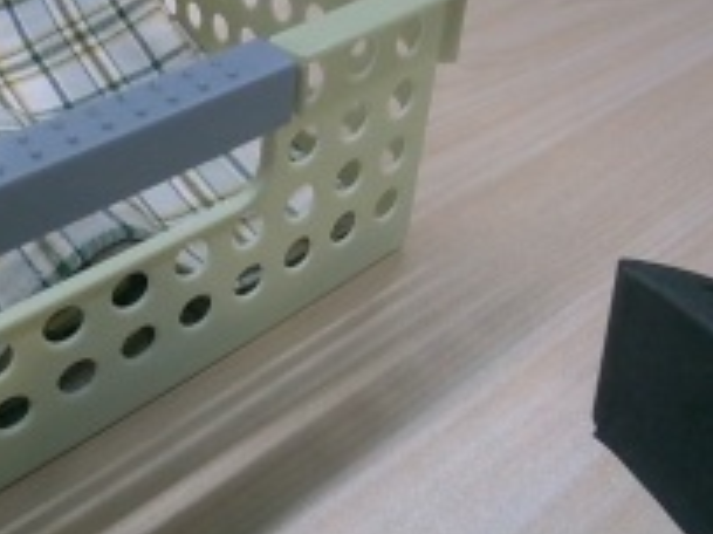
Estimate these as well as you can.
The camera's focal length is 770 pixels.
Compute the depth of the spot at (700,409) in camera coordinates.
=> about 0.086 m
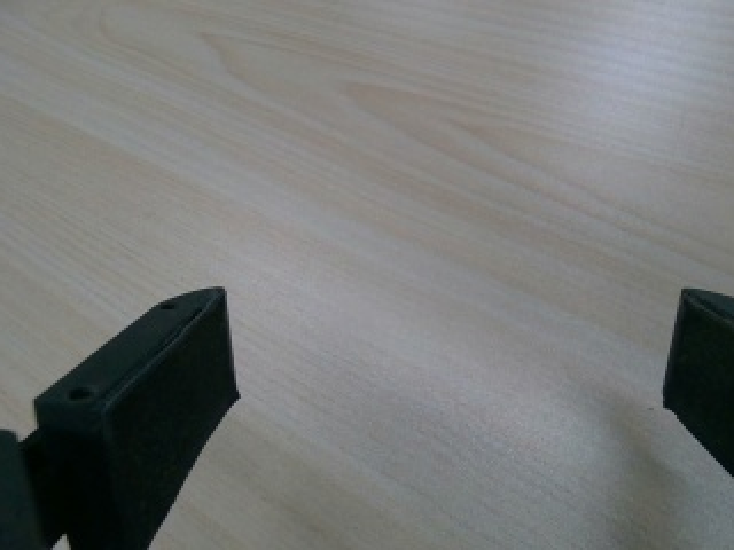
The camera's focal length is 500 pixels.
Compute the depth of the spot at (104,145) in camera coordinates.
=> about 0.199 m
